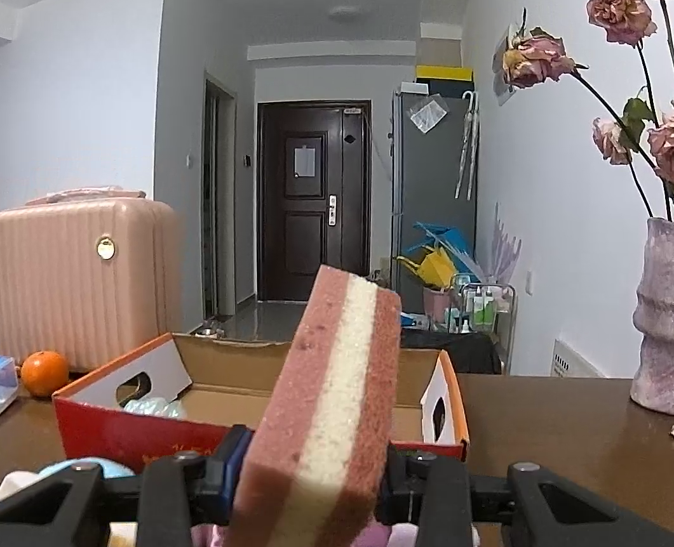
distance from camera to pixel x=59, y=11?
261.7 cm
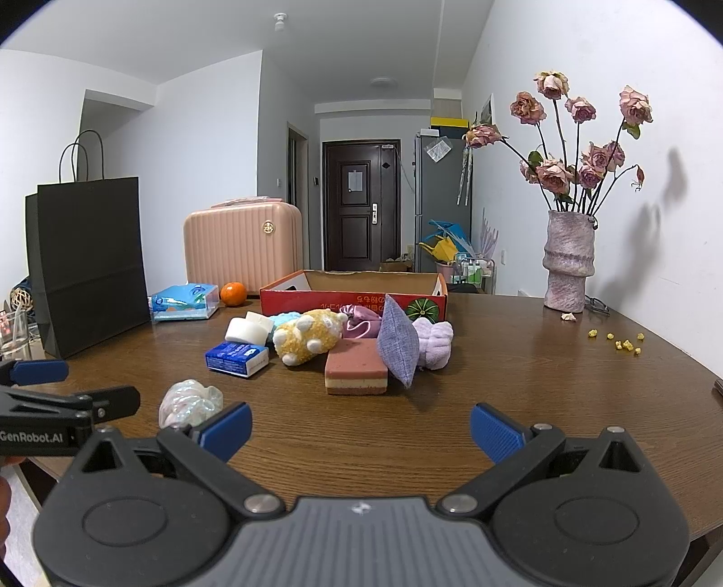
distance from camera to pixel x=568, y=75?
81.0 cm
